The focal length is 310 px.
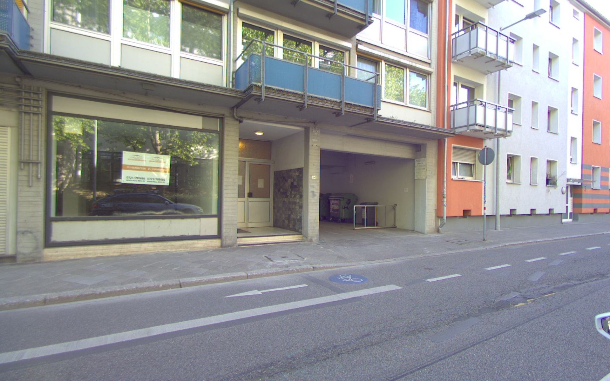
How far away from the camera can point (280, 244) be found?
28.3ft

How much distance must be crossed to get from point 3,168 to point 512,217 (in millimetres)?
18503

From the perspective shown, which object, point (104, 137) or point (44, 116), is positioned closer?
point (44, 116)

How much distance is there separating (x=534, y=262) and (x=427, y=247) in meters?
2.61

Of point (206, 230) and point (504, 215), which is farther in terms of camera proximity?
point (504, 215)

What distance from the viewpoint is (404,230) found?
39.6 ft

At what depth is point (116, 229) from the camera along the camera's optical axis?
7036 mm

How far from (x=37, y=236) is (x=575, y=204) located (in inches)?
984

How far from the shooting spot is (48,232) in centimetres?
643

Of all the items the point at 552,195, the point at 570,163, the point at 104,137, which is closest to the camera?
the point at 104,137

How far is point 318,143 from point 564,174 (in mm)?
16308

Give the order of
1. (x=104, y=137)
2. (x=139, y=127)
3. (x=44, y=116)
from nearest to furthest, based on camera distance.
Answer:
(x=44, y=116) → (x=139, y=127) → (x=104, y=137)

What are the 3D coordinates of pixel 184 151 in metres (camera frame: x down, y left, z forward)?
(-1.59, 4.89, 12.42)

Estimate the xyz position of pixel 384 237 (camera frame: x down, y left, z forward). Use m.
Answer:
(1.45, -2.60, 10.49)

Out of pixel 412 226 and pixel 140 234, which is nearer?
pixel 140 234

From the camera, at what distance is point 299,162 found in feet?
32.3

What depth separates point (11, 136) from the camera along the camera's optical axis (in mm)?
6143

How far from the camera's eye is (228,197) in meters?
8.22

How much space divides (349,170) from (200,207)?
28.7 ft

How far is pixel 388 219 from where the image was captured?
45.7 ft

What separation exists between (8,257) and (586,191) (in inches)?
1048

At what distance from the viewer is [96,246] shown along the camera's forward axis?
6840 millimetres

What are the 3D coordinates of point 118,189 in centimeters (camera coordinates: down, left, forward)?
(-20, 1148, 1897)
